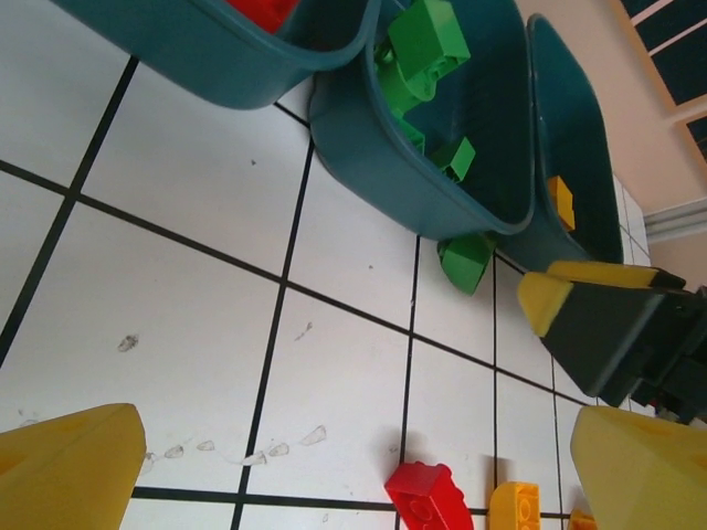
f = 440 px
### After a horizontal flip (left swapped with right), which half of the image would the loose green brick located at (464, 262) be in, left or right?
Left

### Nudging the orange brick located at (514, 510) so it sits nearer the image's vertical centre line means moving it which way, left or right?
Left

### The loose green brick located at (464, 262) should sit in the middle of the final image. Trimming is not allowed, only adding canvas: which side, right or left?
Right

